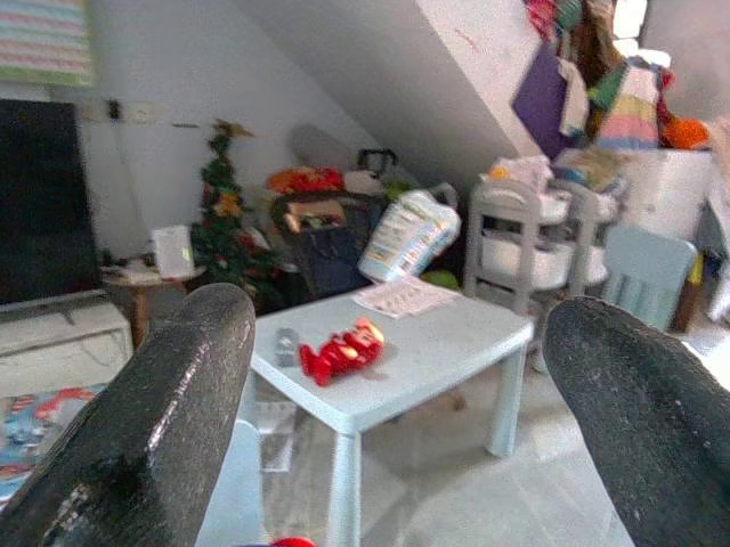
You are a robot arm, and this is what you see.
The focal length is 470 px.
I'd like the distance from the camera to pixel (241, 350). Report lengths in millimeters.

roughly 90 mm

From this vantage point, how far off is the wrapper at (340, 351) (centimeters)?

roughly 94.2 cm

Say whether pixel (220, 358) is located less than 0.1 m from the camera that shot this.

yep

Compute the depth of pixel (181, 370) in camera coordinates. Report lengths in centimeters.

roughly 6.7 cm

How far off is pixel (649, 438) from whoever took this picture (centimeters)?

roughly 6.9 cm

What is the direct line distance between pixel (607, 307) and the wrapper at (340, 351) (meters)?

roughly 0.872 m

